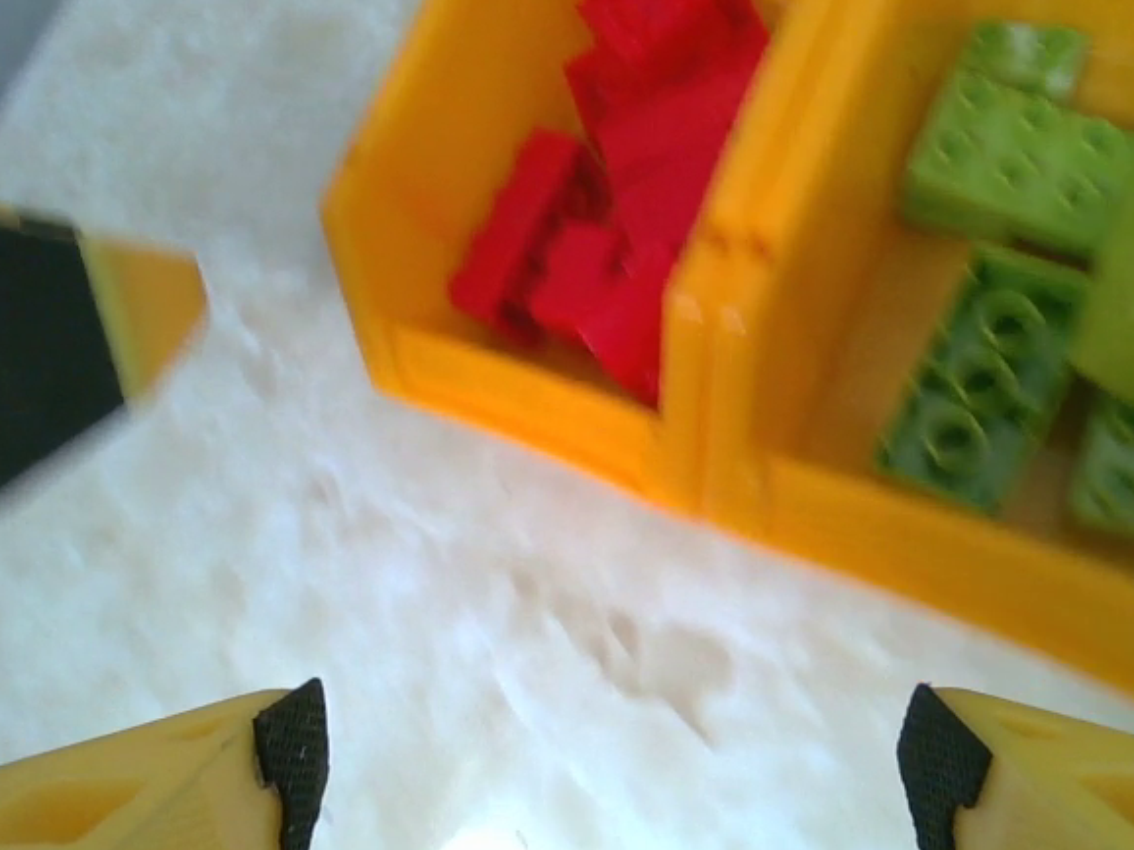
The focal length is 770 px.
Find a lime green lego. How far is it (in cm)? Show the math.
Position in the image: (991, 377)
Opposite edges: (930, 347), (1056, 410)
Size in the image = sqrt((1056 - 930)**2 + (410 - 347)**2) = 141 px
Real size ~ 3.2 cm
Distance = focal length * real size / size in the image = 770 * 3.2 / 141 = 17.5 cm
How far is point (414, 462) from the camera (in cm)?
27.6
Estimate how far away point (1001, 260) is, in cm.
19.2
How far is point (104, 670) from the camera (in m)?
0.31
